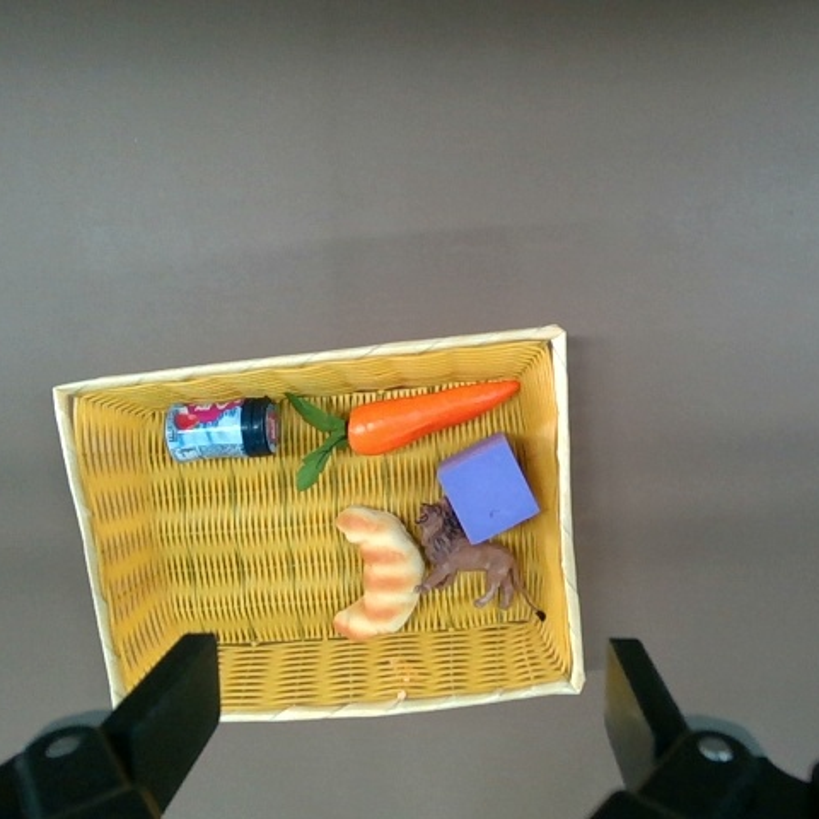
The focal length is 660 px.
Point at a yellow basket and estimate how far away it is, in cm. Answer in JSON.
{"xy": [214, 546], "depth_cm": 58.1}
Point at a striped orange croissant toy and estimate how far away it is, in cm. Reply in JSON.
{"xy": [388, 550], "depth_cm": 54.4}
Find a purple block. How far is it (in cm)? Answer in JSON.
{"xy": [483, 482], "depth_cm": 50.6}
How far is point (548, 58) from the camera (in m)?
0.523
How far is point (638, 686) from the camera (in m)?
0.124
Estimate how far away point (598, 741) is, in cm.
60.3
